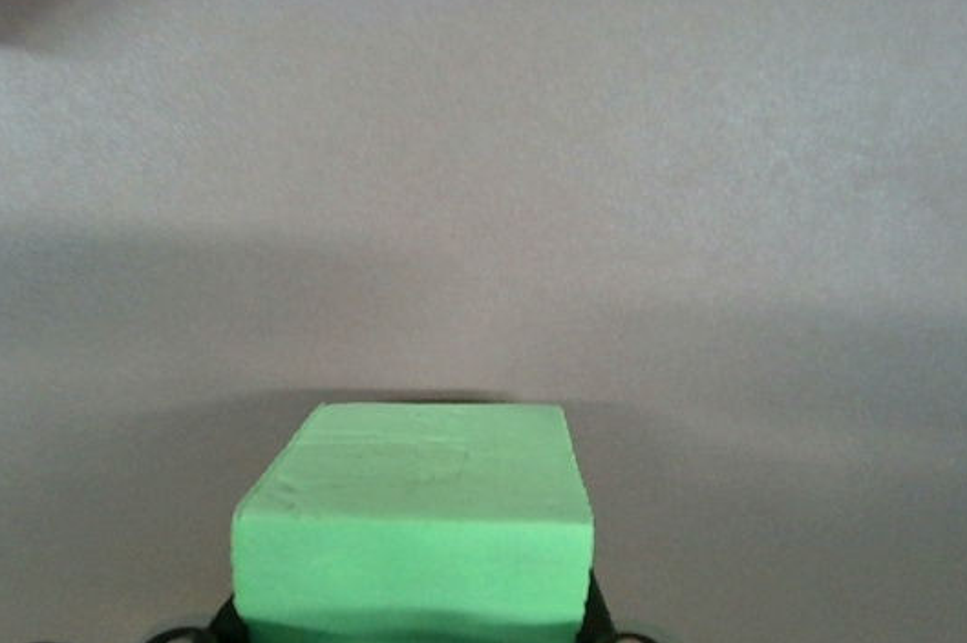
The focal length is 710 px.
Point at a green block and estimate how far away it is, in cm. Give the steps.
Position in the image: (414, 541)
Opposite edges: (234, 584), (587, 584)
Apparent span = 587 - 234 = 353 px
Real span ~ 6.3 cm
Depth = focal length * real span / apparent span = 710 * 6.3 / 353 = 12.7 cm
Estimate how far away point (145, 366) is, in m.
0.195
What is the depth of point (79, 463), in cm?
19.9
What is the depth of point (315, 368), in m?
0.195
